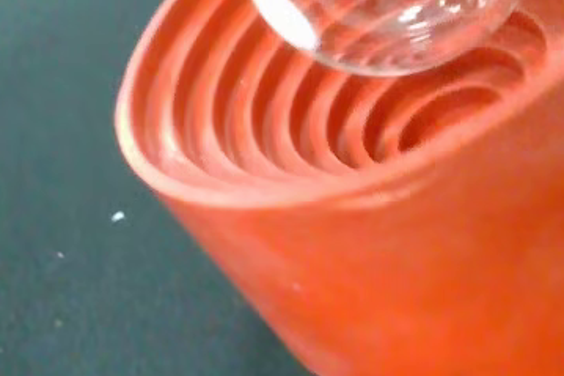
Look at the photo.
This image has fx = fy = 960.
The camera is 12.3cm above the table.
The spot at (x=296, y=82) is 3.1cm above the table.
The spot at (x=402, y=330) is 2.1cm above the table.
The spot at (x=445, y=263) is 3.3cm above the table.
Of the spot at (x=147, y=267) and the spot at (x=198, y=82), the spot at (x=198, y=82) is higher.
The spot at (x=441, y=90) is 1.7cm above the table.
